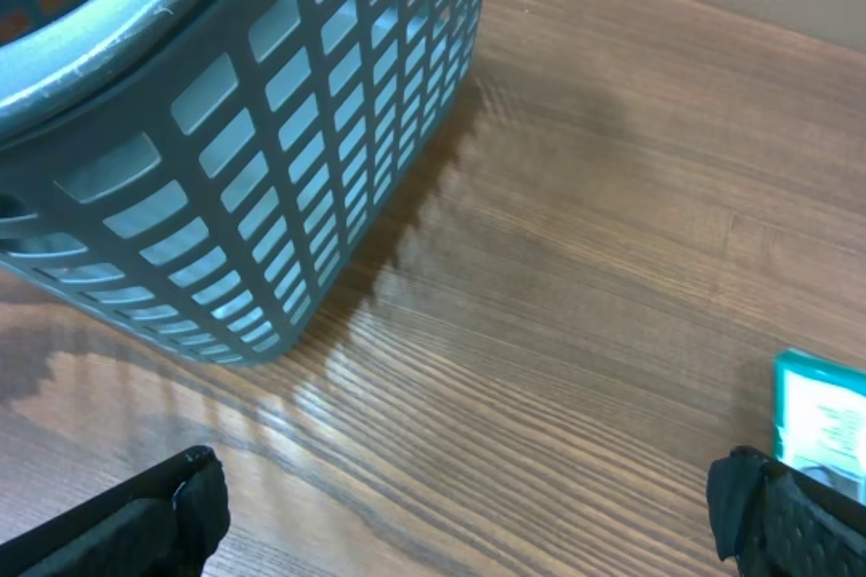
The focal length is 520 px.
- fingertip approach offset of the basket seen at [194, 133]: 4 inches
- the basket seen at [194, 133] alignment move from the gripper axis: 3 inches left, 2 inches up
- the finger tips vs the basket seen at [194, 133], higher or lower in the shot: lower
